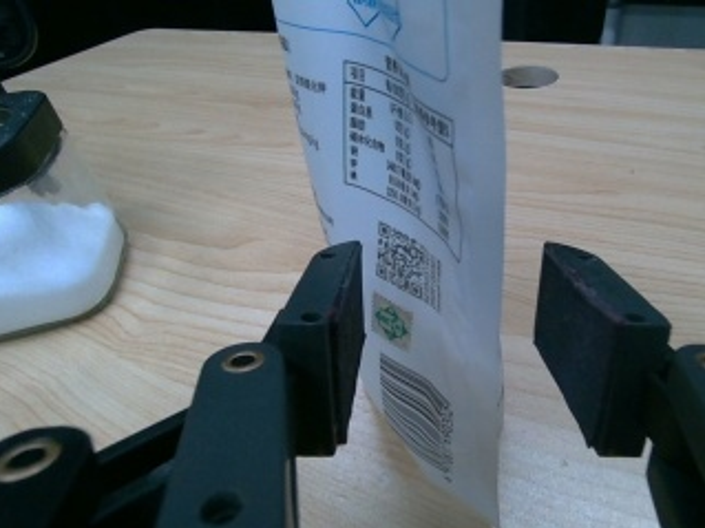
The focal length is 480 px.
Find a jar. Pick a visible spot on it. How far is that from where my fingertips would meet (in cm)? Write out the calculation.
Where the fingertips would meet: pixel (450, 293), depth ≈ 11.2 cm
Jar: pixel (34, 233), depth ≈ 20.7 cm
Ahead = object depth − fingertip depth = 20.7 − 11.2 = 9.5 cm
Right of the fingertips ≈ -17.3 cm
Down from the fingertips ≈ -2.0 cm
Straight-line distance = √(ahead² + right² + down²) = √(9.5² + (-17.3)² + (-2.0)²) = 19.8 cm
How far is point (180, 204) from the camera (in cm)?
28.7
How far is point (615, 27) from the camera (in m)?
1.407
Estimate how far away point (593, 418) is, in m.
0.080
